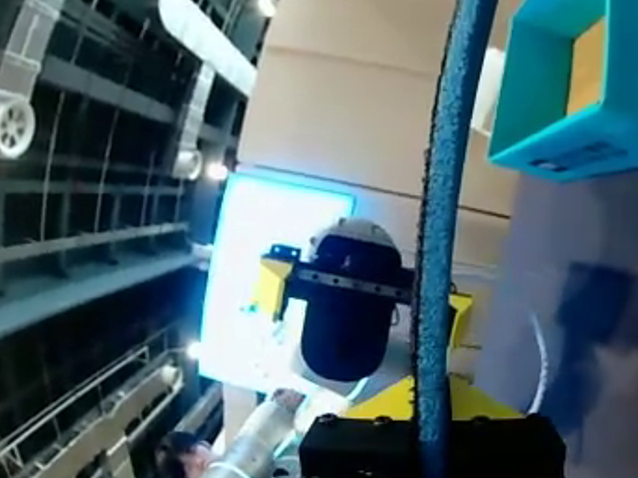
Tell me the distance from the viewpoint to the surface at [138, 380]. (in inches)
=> Approximately 229.2 inches.
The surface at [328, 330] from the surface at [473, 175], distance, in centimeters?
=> Approximately 183.6 centimeters.
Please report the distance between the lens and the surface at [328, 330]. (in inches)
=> Approximately 11.7 inches.
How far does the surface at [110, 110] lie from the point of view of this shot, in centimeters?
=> Approximately 467.7 centimeters.
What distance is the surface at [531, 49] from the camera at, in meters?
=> Approximately 0.577 meters.
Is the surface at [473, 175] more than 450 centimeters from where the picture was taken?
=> No.
